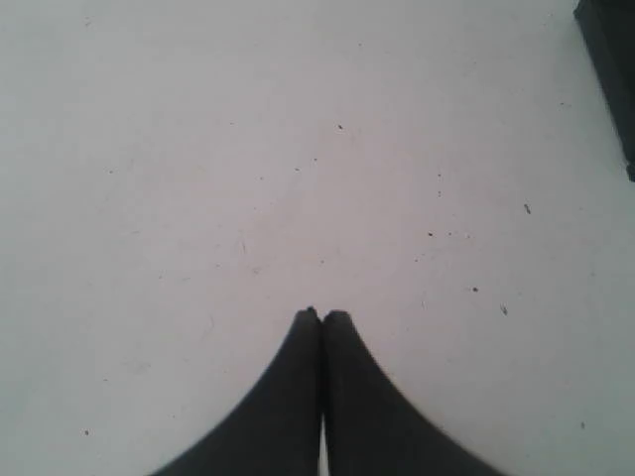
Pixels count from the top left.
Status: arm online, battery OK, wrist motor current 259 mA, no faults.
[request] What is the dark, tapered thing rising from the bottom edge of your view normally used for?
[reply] It is used for grasping and holding objects.
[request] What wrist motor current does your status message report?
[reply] 259 mA
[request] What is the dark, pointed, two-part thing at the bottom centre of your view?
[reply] My gripper's closed fingers
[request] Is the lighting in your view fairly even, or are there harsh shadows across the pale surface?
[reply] Fairly even, no harsh shadows
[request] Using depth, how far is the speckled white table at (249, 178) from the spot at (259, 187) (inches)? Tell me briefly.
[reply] They're about 0.4 in apart.
